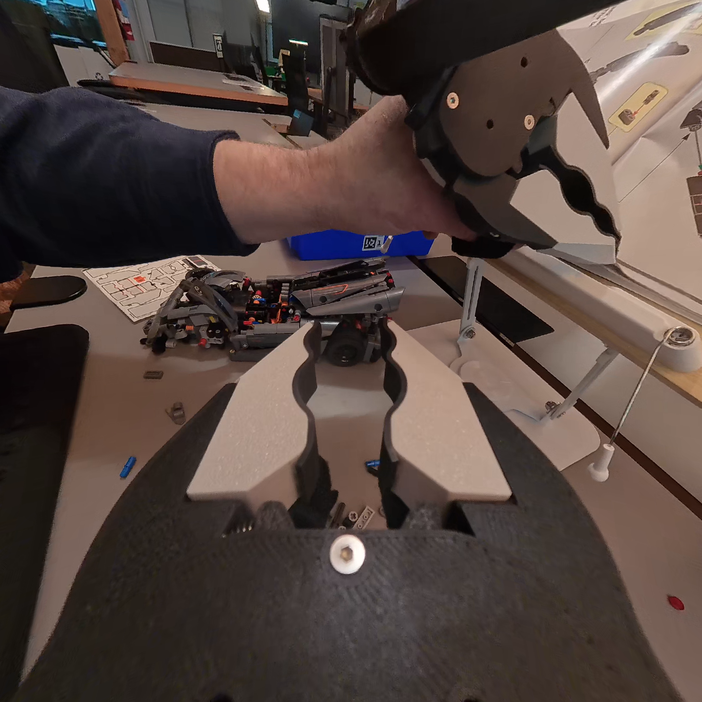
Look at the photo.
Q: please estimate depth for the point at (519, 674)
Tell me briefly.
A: The point at (519, 674) is at a depth of 3.8 cm.
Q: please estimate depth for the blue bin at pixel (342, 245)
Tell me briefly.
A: The blue bin at pixel (342, 245) is at a depth of 52.4 cm.
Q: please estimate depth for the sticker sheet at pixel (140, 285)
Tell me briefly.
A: The sticker sheet at pixel (140, 285) is at a depth of 41.3 cm.
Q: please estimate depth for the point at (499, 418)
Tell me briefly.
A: The point at (499, 418) is at a depth of 8.1 cm.
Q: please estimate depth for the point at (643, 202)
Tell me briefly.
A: The point at (643, 202) is at a depth of 18.5 cm.
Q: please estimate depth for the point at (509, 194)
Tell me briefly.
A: The point at (509, 194) is at a depth of 14.6 cm.
